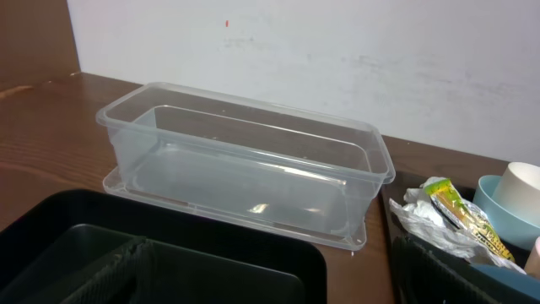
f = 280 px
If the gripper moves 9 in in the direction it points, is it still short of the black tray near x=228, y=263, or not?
no

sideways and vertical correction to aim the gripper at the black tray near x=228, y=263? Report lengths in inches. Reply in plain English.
1.7 in left and 5.8 in down, then it's aligned.

